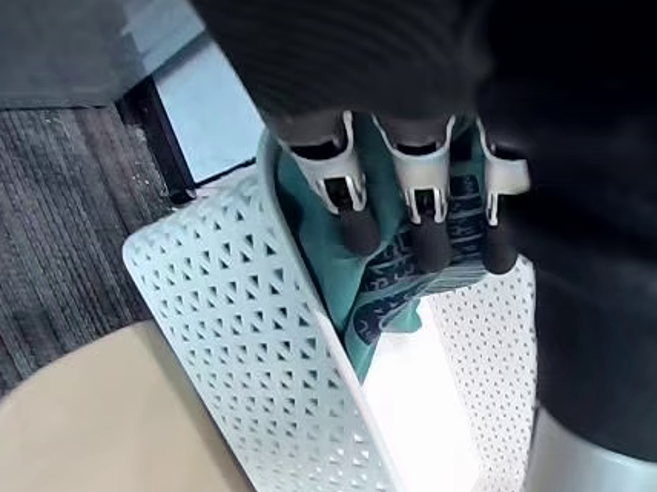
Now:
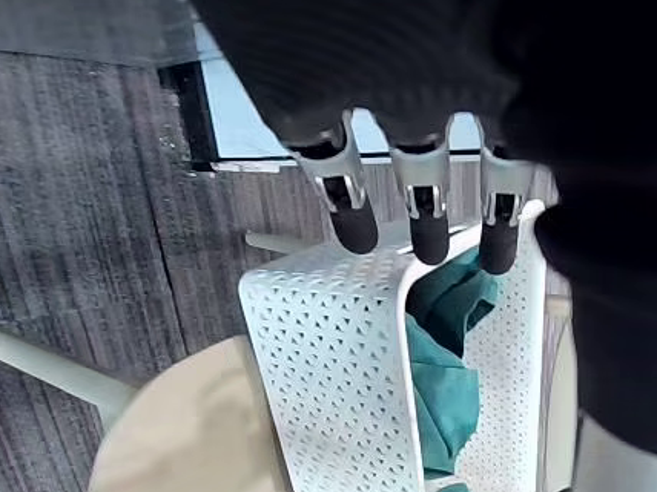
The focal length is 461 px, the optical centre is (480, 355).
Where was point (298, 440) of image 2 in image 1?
[249, 446]
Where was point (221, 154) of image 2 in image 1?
[196, 178]
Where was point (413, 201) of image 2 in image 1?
on the gripper
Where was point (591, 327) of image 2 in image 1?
on the gripper
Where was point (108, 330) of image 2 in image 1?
hidden
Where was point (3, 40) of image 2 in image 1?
out of view
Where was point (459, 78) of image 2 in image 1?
on the gripper
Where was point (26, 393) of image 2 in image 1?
hidden
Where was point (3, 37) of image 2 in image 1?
out of view
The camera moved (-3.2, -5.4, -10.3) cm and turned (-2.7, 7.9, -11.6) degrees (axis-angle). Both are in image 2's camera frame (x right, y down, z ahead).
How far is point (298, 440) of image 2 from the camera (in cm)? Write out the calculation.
Match in image 1: (249, 446)
Lens distortion: small
Without the rotation = (249, 446) rotated by (2.7, -7.9, 11.6) degrees = (152, 372)
Disparity in x = 152 − 298 = -146 px
Pixels from centre = 152 − 480 = -328 px
Depth = (focal length × move right − pixels from centre × move ahead) ÷ disparity = (461 × (-3.2) − (-328) × (-10.3)) ÷ (-146) = (-1475.2 − 3378.4) ÷ (-146) = -4853.6 ÷ (-146) = 33.2 cm
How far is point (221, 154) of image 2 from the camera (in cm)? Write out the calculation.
Match in image 1: (196, 178)
Lens distortion: small
Without the rotation = (196, 178) rotated by (2.7, -7.9, 11.6) degrees = (143, 66)
Disparity in y = 66 − 154 = -88 px
Pixels from centre = 66 − 355 = -289 px
Depth = (focal length × move down − pixels from centre × move ahead) ÷ disparity = (461 × (-5.4) − (-289) × (-10.3)) ÷ (-88) = (-2489.4 − 2976.7) ÷ (-88) = -5466.1 ÷ (-88) = 62.1 cm
